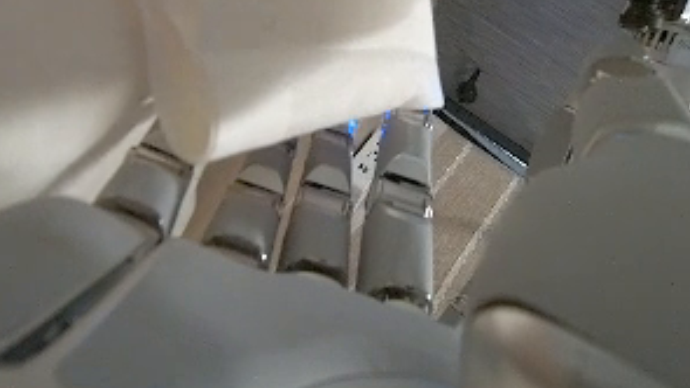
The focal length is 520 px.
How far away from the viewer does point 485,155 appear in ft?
3.30

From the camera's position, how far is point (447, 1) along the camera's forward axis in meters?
1.92

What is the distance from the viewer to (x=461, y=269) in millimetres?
846

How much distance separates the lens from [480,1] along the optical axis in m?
1.87

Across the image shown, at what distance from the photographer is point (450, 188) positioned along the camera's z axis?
0.93m

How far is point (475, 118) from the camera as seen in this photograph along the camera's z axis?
2117mm

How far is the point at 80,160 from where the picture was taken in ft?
0.62
